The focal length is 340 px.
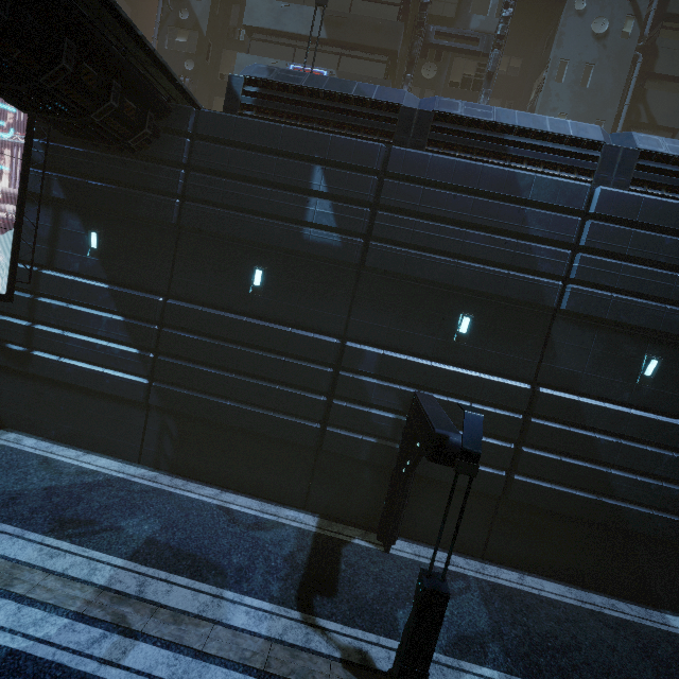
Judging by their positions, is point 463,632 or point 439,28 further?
point 439,28

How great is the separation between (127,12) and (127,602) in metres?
45.5

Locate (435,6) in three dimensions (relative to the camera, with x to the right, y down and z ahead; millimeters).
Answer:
(5979, -20711, 21141)

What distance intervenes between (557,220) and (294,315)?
27.1ft

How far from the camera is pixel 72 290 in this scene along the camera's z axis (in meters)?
11.3

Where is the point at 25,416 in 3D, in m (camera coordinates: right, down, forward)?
(-11.20, 2.75, 12.13)

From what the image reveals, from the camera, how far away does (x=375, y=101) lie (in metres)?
10.4

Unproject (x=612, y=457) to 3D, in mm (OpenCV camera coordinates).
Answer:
(8191, 3547, 10180)

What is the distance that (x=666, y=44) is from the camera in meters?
21.3

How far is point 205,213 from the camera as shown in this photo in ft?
35.1

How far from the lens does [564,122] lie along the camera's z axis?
10375 mm

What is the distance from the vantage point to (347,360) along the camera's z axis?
10.7 metres

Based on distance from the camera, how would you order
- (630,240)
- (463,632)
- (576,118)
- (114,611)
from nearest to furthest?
(114,611)
(463,632)
(630,240)
(576,118)

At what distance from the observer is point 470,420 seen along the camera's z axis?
6242 millimetres

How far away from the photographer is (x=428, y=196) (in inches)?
395

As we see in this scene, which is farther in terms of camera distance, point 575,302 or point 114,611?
point 575,302

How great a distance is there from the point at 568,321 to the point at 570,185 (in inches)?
154

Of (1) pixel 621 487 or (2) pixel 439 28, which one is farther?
(2) pixel 439 28

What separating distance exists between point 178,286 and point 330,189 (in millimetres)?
5833

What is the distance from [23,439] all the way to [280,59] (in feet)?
73.6

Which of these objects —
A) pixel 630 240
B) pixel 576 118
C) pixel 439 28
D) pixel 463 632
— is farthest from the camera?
pixel 576 118

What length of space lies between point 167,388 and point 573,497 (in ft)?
43.7

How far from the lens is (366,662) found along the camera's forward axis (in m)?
7.04
